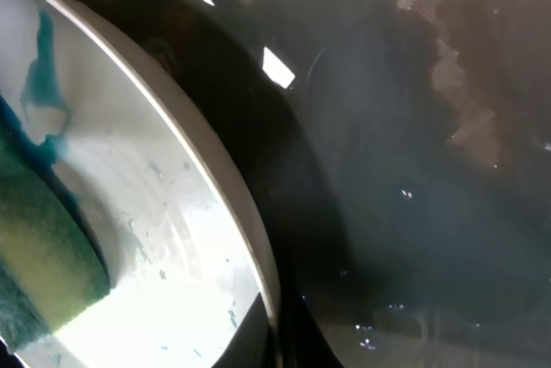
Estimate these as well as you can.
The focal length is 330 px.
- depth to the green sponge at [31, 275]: 11.7 centimetres.
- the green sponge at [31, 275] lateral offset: Left 8.8 centimetres.
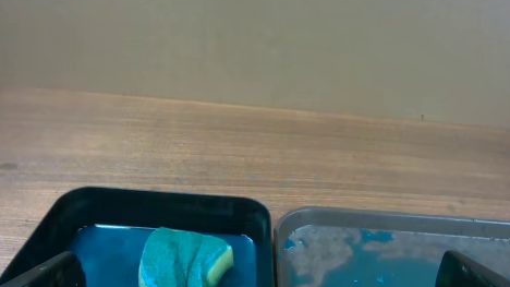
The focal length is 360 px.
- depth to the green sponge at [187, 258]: 27.5 centimetres.
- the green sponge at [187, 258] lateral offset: Left 5.7 centimetres.
